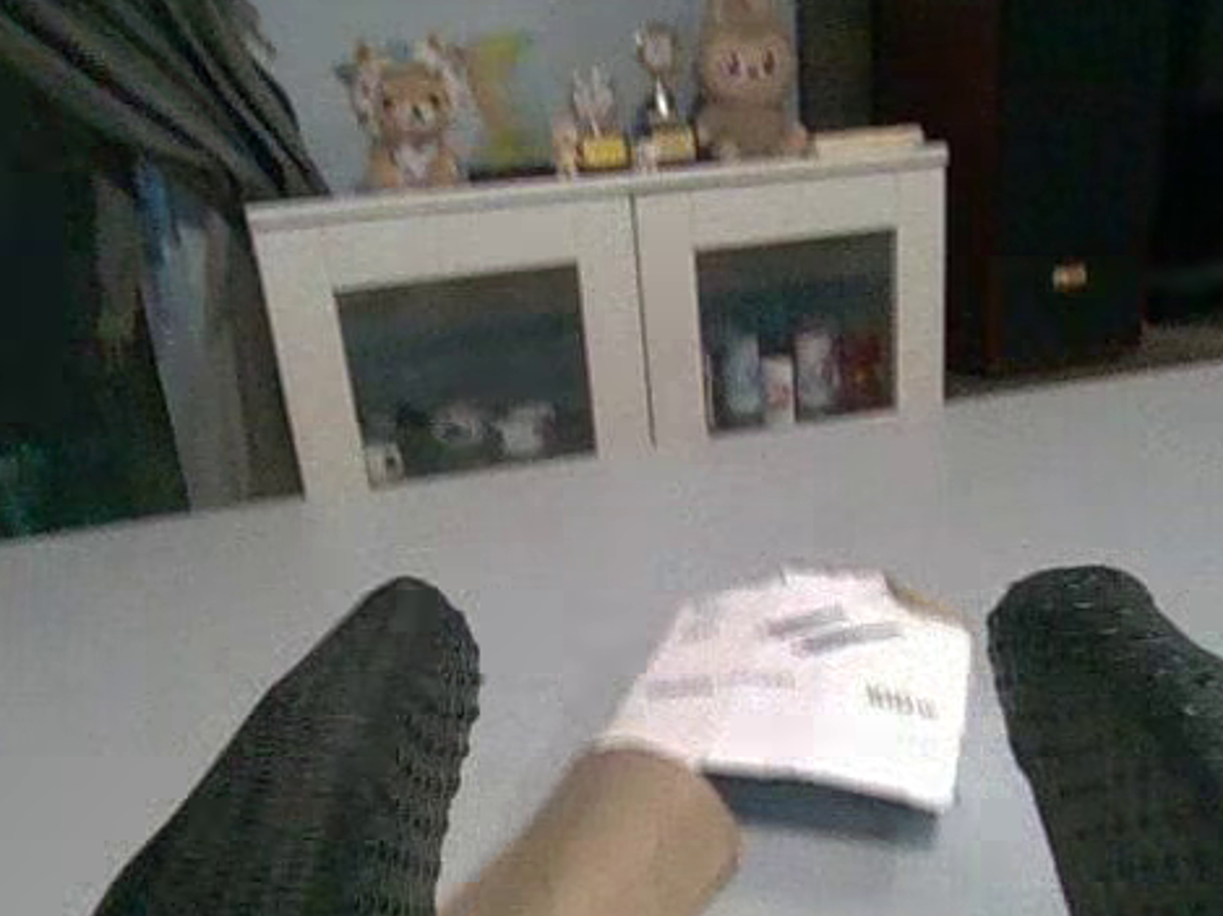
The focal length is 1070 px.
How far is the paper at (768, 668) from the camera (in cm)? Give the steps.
Actual size ≈ 10.6 cm
Edge pixels: (654, 647), (965, 705)
Size in the image = √((965 − 654)² + (705 − 647)²) = 316 px
Depth = focal length × actual size ÷ size in the image = 1070 × 10.6 ÷ 316 = 35.9 cm
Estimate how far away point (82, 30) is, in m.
1.134
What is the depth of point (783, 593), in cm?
38.5
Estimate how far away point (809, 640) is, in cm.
35.1
